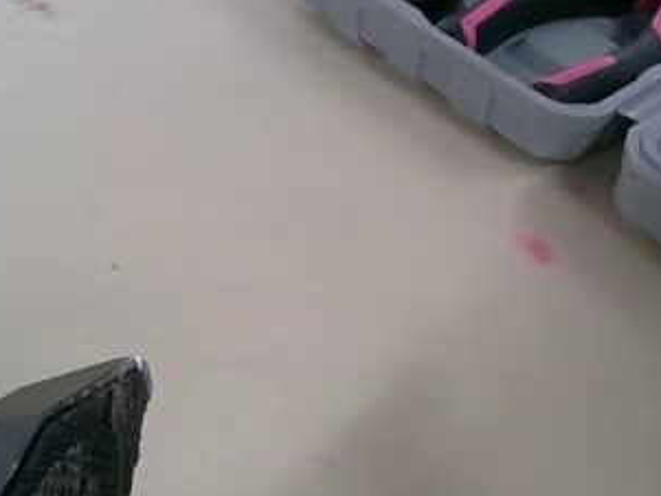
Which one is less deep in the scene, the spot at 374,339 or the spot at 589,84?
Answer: spot at 374,339
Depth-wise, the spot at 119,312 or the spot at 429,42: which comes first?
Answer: spot at 119,312
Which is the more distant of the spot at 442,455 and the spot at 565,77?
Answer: spot at 565,77
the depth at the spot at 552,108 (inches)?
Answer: 8.6
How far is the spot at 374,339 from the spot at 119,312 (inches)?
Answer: 2.1
